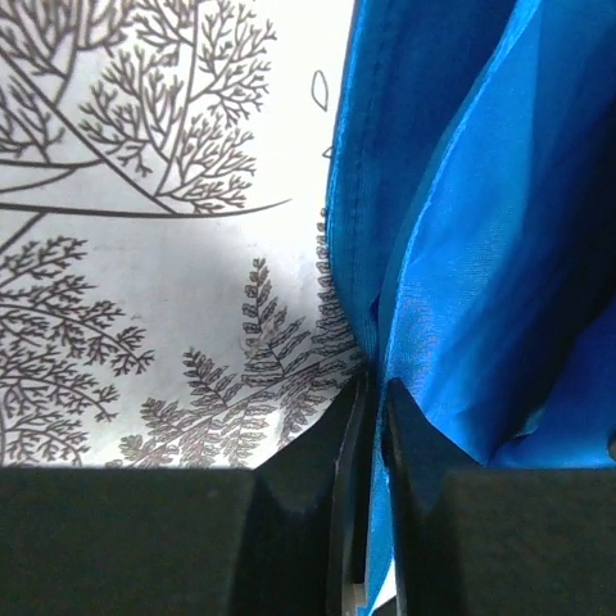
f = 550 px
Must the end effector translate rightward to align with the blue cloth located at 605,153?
yes
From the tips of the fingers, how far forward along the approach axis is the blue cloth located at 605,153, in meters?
~0.039 m
